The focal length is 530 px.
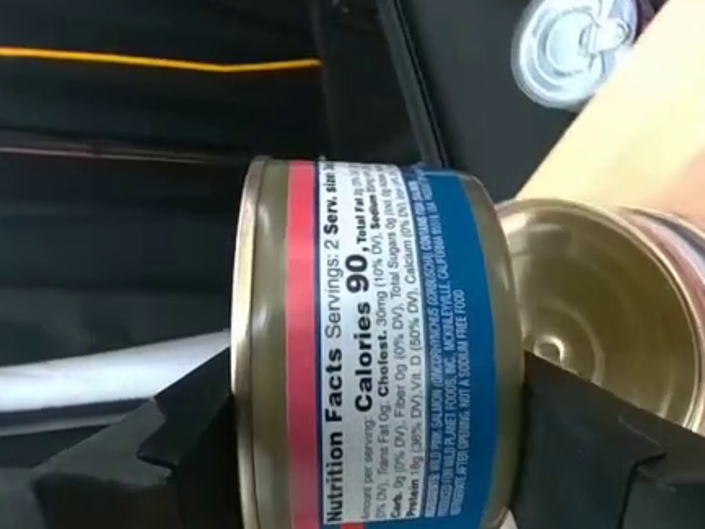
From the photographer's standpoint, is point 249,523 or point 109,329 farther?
point 109,329

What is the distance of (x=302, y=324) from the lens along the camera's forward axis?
0.08m

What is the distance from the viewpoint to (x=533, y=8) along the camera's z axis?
0.37 meters

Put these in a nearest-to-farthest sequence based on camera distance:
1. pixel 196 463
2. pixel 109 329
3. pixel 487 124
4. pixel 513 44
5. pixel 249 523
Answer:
pixel 196 463, pixel 249 523, pixel 513 44, pixel 487 124, pixel 109 329

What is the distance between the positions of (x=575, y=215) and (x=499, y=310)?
2.59 inches

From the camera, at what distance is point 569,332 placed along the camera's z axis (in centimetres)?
13.7

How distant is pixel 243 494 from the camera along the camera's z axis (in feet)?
0.26

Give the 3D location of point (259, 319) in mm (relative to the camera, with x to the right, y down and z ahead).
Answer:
(-14, 8, 77)

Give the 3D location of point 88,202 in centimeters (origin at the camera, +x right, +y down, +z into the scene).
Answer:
(-62.9, -14.8, 122.9)

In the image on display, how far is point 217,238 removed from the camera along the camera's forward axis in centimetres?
131.6

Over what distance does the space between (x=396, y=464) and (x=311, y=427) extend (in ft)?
0.05

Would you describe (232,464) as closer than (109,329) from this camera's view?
Yes

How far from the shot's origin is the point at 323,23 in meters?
1.05

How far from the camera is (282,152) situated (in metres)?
1.77

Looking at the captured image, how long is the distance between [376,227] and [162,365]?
101.2 centimetres

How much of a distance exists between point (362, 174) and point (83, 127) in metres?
1.55

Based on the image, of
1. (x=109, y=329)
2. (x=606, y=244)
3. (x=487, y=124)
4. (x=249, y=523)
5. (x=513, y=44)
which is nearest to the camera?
(x=249, y=523)

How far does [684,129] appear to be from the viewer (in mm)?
195

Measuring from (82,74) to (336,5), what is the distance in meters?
1.09

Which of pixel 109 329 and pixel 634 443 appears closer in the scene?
pixel 634 443

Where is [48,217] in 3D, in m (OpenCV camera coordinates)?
(-0.678, -0.105, 1.141)

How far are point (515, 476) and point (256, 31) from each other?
1.71 meters

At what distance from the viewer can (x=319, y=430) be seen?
0.08 meters
